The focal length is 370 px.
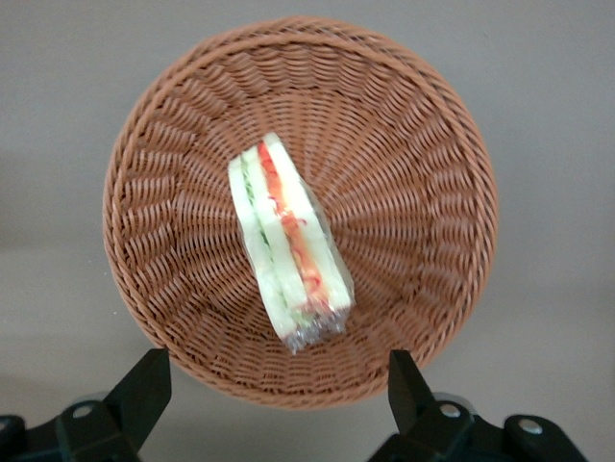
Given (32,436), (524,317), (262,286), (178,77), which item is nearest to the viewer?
(32,436)

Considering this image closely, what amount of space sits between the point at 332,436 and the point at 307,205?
0.26 meters

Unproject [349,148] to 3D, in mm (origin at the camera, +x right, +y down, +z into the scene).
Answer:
(32, -71, 304)

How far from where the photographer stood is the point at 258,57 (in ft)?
0.86

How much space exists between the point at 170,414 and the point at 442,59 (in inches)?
16.07

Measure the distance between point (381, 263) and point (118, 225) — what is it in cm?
21.1

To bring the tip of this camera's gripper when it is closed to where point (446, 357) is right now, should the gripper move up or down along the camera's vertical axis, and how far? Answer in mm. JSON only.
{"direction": "down", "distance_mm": 63}

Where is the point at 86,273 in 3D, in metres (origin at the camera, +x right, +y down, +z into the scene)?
(-0.204, 0.034, 0.338)

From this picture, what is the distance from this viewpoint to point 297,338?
0.690ft

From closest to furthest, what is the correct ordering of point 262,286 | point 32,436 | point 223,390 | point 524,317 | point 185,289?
1. point 32,436
2. point 262,286
3. point 223,390
4. point 185,289
5. point 524,317

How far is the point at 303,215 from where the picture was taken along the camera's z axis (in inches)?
9.02

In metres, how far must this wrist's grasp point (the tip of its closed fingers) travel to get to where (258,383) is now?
0.16

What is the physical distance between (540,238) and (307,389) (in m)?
0.24

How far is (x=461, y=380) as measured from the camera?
14.10 inches

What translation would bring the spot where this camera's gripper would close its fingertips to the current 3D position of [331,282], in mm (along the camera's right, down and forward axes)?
(24, -26, 51)

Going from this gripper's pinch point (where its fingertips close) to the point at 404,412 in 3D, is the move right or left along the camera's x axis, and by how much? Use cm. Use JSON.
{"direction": "right", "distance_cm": 4.3}

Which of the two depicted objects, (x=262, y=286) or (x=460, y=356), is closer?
(x=262, y=286)

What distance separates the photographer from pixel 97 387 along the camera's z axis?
14.10 inches

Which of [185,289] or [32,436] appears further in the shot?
[185,289]

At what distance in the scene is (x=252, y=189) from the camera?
0.24 m

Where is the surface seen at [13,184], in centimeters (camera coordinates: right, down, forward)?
(-25.8, -4.5, 32.3)

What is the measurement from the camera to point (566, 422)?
0.37 m

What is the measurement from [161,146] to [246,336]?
0.17 meters

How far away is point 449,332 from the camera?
0.29 meters

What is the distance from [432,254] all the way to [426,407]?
0.714 ft

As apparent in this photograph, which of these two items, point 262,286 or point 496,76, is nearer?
point 262,286

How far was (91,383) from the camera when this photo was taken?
35.7 centimetres
